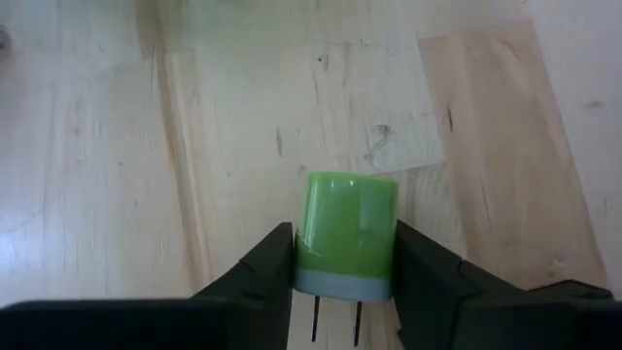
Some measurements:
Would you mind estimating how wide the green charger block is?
26 mm.
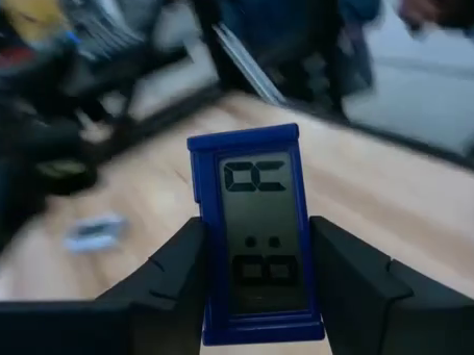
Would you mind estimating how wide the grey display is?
19 mm.
